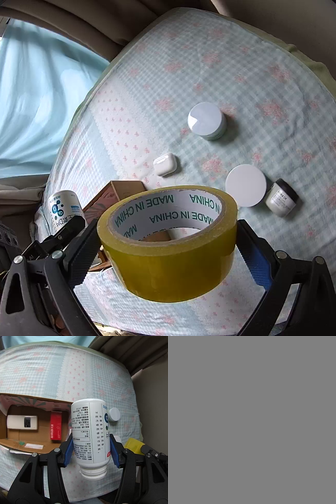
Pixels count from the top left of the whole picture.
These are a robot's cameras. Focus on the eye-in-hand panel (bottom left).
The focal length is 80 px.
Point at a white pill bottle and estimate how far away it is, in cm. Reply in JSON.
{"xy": [90, 434], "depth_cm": 8.3}
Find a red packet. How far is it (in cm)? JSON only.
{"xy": [55, 426], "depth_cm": 26.2}
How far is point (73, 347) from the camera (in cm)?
39.2
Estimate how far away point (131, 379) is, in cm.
59.9
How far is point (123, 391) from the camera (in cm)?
51.2
